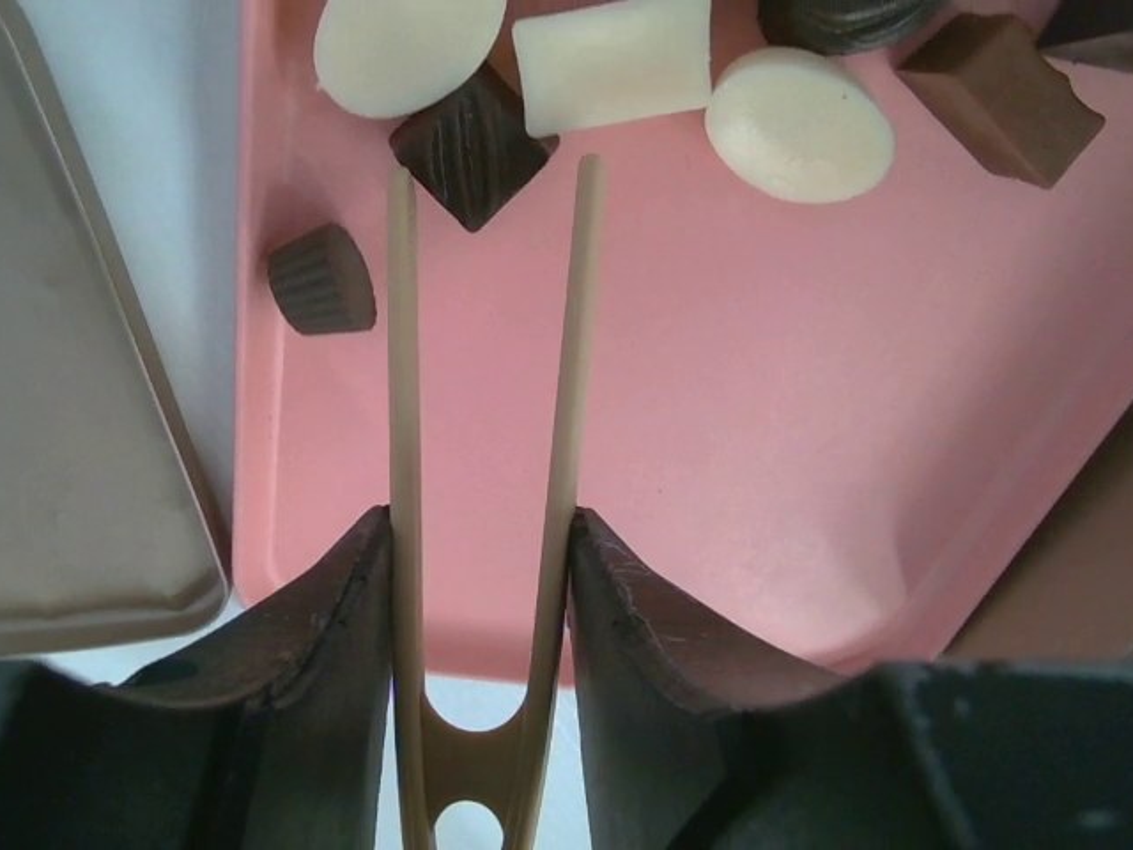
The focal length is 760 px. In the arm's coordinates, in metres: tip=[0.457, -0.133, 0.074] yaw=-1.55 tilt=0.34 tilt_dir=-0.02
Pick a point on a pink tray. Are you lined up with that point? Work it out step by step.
Pink tray: pixel (880, 355)
Where the gripper would land: (480, 382)
Offset right in the picture ≈ 0.103 m
Offset up in the picture ≈ 0.008 m
Picture right, in the arm's axes = (cos(yaw), sin(yaw)) = (cos(-1.55), sin(-1.55)) = (0.021, -1.000)
Picture up, in the arm's axes = (-sin(yaw), cos(yaw)) = (1.000, 0.021)
Move = offset right × picture right + offset up × picture up = 0.103 × (0.021, -1.000) + 0.008 × (1.000, 0.021) = (0.010, -0.103) m
Target = tip + move = (0.457, -0.133) + (0.010, -0.103) = (0.467, -0.236) m
Length of the move = √(0.010² + (-0.103)²) = 0.103 m
Lined up (within 0.02 m)? 0.103 ≥ 0.02, so no
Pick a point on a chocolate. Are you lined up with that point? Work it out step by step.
Chocolate: pixel (979, 75)
Where the gripper would land: (480, 382)
Offset right in the picture ≈ 0.094 m
Offset up in the picture ≈ 0.076 m
Picture right, in the arm's axes = (cos(yaw), sin(yaw)) = (cos(-1.55), sin(-1.55)) = (0.021, -1.000)
Picture up, in the arm's axes = (-sin(yaw), cos(yaw)) = (1.000, 0.021)
Move = offset right × picture right + offset up × picture up = 0.094 × (0.021, -1.000) + 0.076 × (1.000, 0.021) = (0.078, -0.092) m
Target = tip + move = (0.457, -0.133) + (0.078, -0.092) = (0.535, -0.225) m
Length of the move = √(0.078² + (-0.092)²) = 0.121 m
Lined up (within 0.02 m)? 0.121 ≥ 0.02, so no
